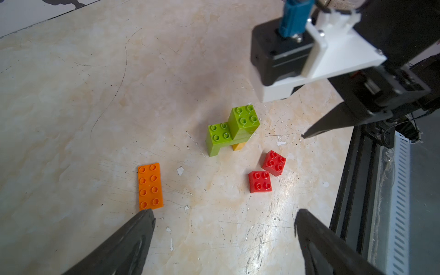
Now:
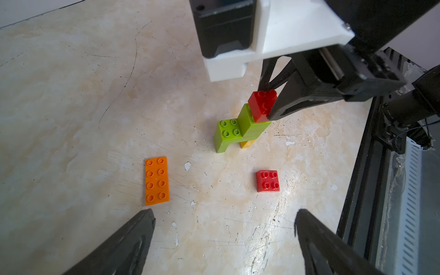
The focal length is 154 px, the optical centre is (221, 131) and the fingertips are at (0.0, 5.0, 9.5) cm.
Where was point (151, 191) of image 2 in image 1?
[144, 198]
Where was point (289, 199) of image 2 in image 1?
[282, 199]
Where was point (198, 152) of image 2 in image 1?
[190, 157]
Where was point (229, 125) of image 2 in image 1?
[219, 129]
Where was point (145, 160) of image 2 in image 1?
[138, 168]
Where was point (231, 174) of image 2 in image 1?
[224, 176]
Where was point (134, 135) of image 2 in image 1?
[126, 143]
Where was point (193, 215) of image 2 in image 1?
[187, 220]
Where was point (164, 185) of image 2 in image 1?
[157, 192]
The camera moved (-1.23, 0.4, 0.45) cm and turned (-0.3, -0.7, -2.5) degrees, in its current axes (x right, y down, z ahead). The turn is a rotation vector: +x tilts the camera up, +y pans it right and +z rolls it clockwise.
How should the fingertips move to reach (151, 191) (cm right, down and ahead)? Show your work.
Match in image 1: (144, 198)
Lens distortion: small
Corrected for the turn = (144, 198) rotated by (0.3, 0.7, 2.5) degrees = (144, 193)
Shift in x = 144 - 151 = -7 px, too small to triangulate
Depth ≈ 22.4 cm
Right of the camera ≈ -10.2 cm
Down from the camera ≈ 8.2 cm
From the fingertips = (right, down, depth) - fingertips = (-10.2, 8.2, 22.4) - (0.0, 5.0, 9.5) = (-10.2, 3.2, 12.9) cm
If I closed now, would that point be between the fingertips? no
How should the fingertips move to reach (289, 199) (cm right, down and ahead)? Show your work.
Match in image 1: (282, 199)
Lens distortion: small
Corrected for the turn = (282, 199) rotated by (0.3, 0.7, 2.5) degrees = (281, 201)
Shift in x = 281 - 289 = -8 px, too small to triangulate
Depth ≈ 26.5 cm
Right of the camera ≈ 11.6 cm
Down from the camera ≈ 11.1 cm
From the fingertips = (right, down, depth) - fingertips = (11.6, 11.1, 26.5) - (0.0, 5.0, 9.5) = (11.6, 6.1, 17.0) cm
If I closed now, would that point be between the fingertips? no
